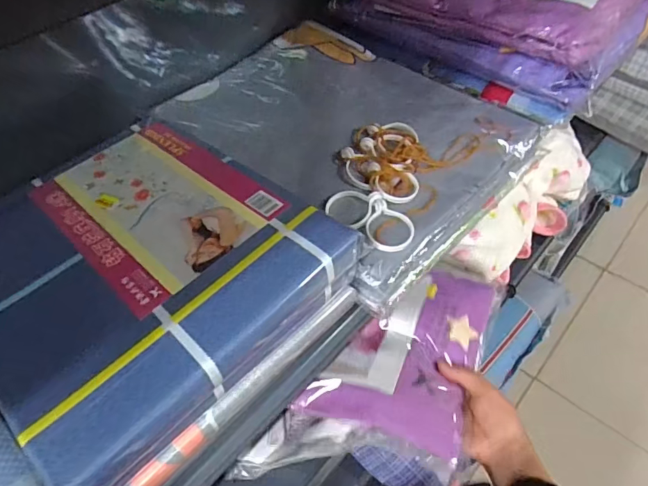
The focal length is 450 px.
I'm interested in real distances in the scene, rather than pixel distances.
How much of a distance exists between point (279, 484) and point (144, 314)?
0.43 meters

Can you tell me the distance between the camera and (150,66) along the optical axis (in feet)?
1.78

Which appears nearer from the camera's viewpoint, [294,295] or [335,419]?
[294,295]

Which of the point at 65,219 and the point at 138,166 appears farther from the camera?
the point at 138,166

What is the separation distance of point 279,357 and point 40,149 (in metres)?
0.36

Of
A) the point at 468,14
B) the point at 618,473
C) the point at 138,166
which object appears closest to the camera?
the point at 138,166

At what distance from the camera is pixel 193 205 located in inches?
14.62

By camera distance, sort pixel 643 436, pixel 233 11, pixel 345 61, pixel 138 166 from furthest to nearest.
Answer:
pixel 643 436
pixel 233 11
pixel 345 61
pixel 138 166

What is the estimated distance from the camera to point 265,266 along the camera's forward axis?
0.32 meters

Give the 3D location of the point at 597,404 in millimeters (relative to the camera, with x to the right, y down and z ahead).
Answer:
(1202, 710, 1974)

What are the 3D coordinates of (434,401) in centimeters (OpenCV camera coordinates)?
(12.5, 17.8, 50.5)

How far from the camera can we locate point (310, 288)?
32.1 centimetres

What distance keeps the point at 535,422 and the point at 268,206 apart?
157.2 centimetres

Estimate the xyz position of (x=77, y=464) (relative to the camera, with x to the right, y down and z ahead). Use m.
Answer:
(-0.131, 0.118, 0.239)

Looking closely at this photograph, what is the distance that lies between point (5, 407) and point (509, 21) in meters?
0.56

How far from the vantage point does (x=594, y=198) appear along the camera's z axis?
64.13 inches

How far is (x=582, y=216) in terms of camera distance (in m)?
1.59

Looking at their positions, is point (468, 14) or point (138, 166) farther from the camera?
point (468, 14)

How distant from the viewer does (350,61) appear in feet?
1.83

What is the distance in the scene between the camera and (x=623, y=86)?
0.97 m

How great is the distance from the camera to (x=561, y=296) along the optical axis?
1.36 m

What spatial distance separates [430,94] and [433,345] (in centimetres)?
30.6

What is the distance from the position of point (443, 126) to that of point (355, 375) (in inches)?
11.59
